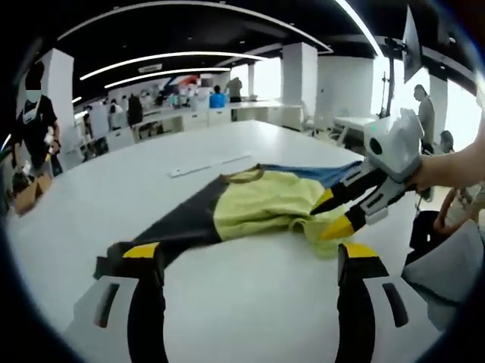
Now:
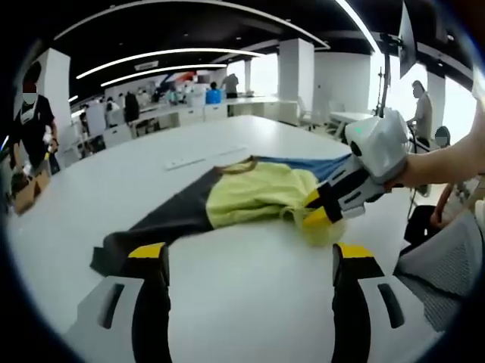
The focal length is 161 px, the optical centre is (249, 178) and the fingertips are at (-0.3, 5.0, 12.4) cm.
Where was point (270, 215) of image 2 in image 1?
[279, 227]
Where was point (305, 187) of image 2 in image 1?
[313, 197]
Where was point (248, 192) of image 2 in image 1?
[256, 202]
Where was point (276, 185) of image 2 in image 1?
[284, 195]
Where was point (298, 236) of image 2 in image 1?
[308, 249]
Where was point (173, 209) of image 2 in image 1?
[179, 219]
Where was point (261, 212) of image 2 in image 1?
[270, 224]
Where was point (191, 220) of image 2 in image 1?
[198, 231]
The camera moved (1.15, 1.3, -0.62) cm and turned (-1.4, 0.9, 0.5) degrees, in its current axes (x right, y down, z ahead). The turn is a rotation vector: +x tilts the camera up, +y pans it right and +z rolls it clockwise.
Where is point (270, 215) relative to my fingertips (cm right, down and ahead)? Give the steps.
In image 1: (279, 227)
Lens distortion: small
Without the rotation = (279, 227) rotated by (1.4, -0.9, -0.5) degrees = (277, 222)
Disparity in x = 277 − 270 = 7 px, too small to triangulate
Depth ≈ 29.0 cm
Right of the camera ≈ 3.9 cm
Down from the camera ≈ 6.9 cm
Offset = (right, down, depth) − fingertips = (3.9, 6.9, 29.0) − (-0.3, 5.0, 12.4) = (4.2, 1.9, 16.6) cm
Would the fingertips close on that exact spot? no
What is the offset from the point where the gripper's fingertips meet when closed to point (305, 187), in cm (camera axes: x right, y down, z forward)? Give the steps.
In image 1: (313, 197)
Lens distortion: small
Without the rotation = (313, 197) rotated by (1.4, -0.9, -0.5) degrees = (310, 192)
Disparity in x = 310 − 305 = 5 px, too small to triangulate
Depth ≈ 34.5 cm
Right of the camera ≈ 12.7 cm
Down from the camera ≈ 2.0 cm
Offset = (right, down, depth) − fingertips = (12.7, 2.0, 34.5) − (-0.3, 5.0, 12.4) = (13.0, -3.0, 22.1) cm
Would the fingertips close on that exact spot? no
